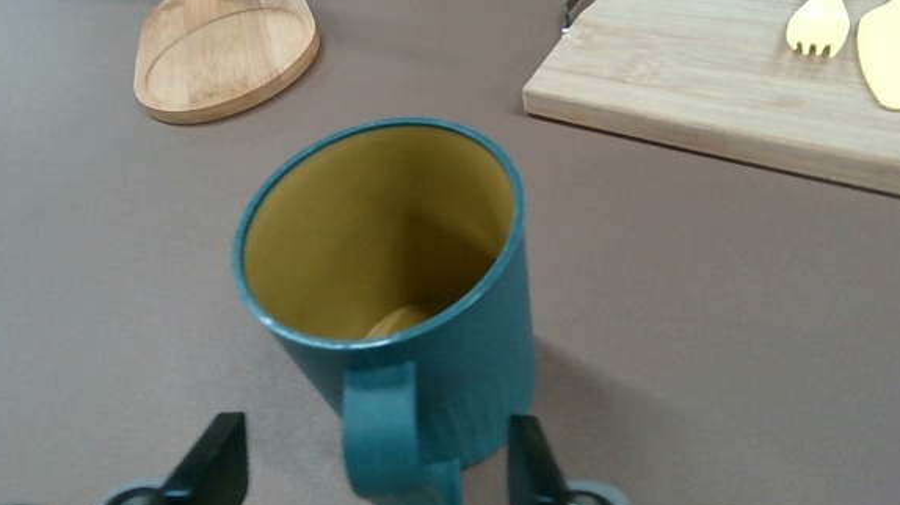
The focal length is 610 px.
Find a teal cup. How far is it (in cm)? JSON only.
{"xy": [380, 248], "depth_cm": 22.9}
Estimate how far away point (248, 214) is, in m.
0.18
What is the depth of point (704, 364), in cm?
22.0
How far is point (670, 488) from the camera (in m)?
0.20
